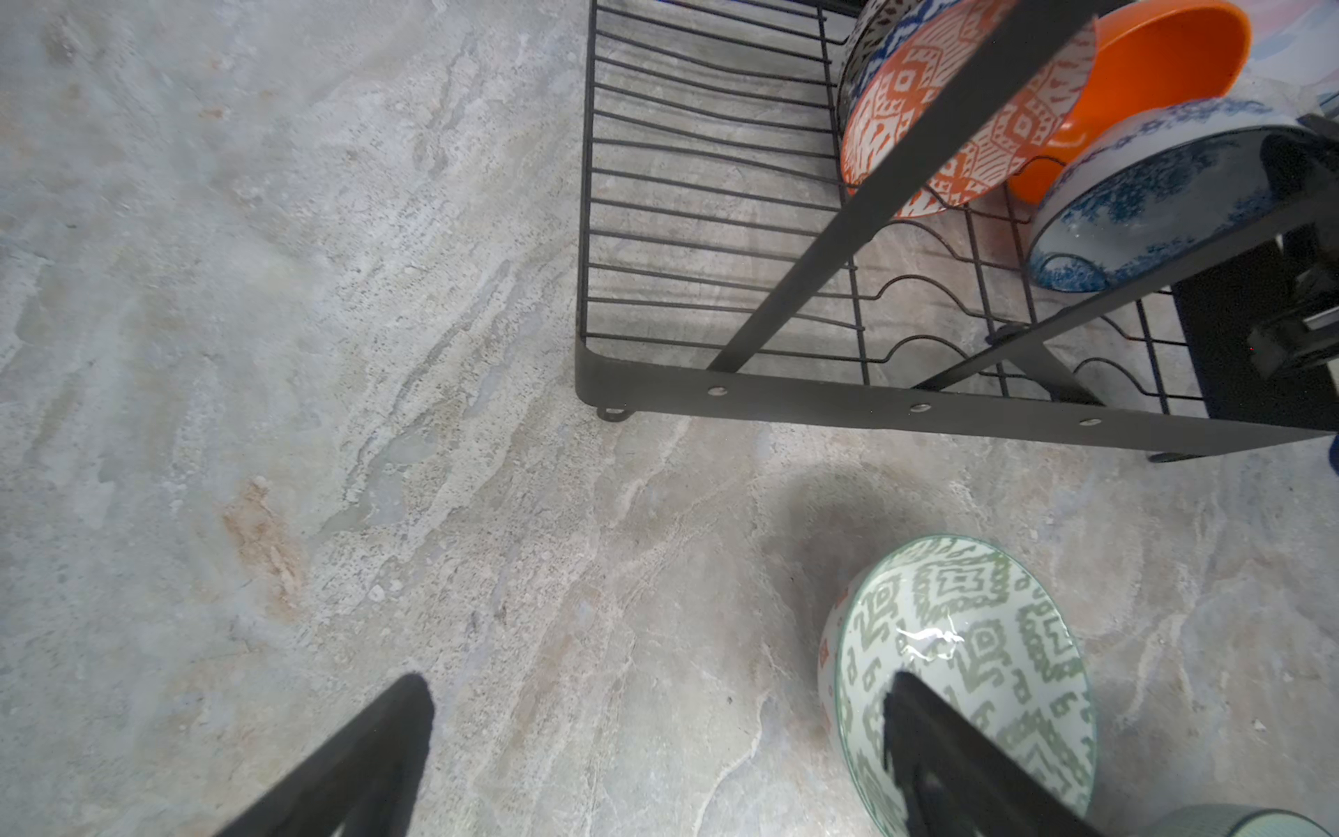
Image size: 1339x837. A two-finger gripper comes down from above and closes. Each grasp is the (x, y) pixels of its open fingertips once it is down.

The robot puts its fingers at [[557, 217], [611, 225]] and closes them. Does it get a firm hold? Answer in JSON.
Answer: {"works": true}

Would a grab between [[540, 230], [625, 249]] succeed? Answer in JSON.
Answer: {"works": true}

